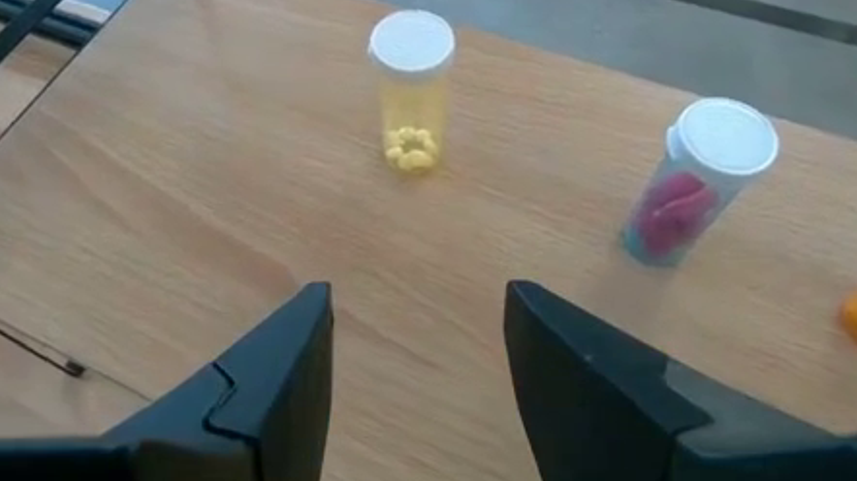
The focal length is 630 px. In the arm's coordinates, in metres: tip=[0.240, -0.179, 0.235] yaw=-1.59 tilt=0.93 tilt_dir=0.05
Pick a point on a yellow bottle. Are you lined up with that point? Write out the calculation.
Yellow bottle: pixel (412, 94)
Where the gripper would land if lowered vertically: (431, 434)
Offset right in the image: about -0.001 m
Offset up in the image: about 0.094 m
Image right, in the arm's axes = (cos(yaw), sin(yaw)) = (cos(-1.59), sin(-1.59)) = (-0.019, -1.000)
Image up, in the arm's axes = (-sin(yaw), cos(yaw)) = (1.000, -0.019)
Move = offset right * image right + offset up * image up = -0.001 * (-0.019, -1.000) + 0.094 * (1.000, -0.019) = (0.094, -0.001) m
New position = tip + move = (0.240, -0.179) + (0.094, -0.001) = (0.334, -0.180) m
Length of the move = sqrt(0.094^2 + (-0.001)^2) = 0.094 m
Lined up (within 0.02 m)? 0.094 >= 0.02, so no
